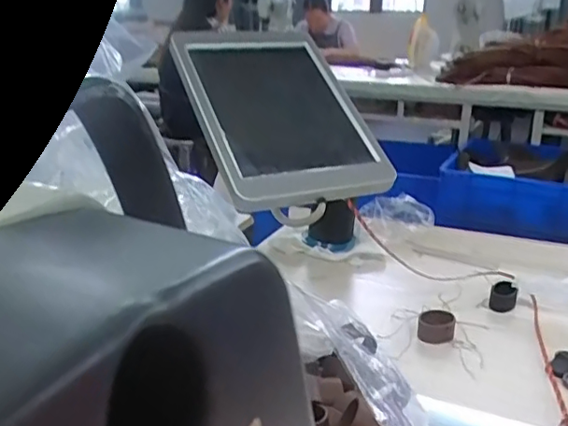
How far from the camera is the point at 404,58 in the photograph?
110.67 inches

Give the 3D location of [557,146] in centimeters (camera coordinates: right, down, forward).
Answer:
(109.1, -26.7, 231.2)

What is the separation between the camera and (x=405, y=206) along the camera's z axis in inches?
28.46

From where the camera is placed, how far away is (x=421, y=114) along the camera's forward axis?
8.307 feet

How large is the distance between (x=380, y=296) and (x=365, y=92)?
6.855ft

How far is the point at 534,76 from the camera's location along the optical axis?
7.458 feet

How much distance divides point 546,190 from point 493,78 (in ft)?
2.091

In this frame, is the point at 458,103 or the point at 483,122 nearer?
the point at 458,103

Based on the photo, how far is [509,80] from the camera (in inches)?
89.56

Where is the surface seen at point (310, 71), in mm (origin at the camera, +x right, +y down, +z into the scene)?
(26, -137, 560)

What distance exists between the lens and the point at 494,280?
598 millimetres

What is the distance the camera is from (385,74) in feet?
8.429

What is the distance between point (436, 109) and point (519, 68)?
13.94 inches

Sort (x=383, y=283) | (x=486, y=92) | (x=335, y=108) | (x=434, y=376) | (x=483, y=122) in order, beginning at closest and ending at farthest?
(x=434, y=376)
(x=335, y=108)
(x=383, y=283)
(x=486, y=92)
(x=483, y=122)

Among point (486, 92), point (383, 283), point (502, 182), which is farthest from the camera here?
point (486, 92)

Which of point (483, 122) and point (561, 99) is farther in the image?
point (483, 122)

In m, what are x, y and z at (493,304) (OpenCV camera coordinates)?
(0.208, 0.090, 0.575)

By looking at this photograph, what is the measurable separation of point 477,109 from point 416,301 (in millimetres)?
2106

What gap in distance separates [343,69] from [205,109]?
234.2cm

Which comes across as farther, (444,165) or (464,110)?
(464,110)

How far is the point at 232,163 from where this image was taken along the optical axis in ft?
1.479

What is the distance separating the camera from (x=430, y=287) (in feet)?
1.957

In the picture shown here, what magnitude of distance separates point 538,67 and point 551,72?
65 mm
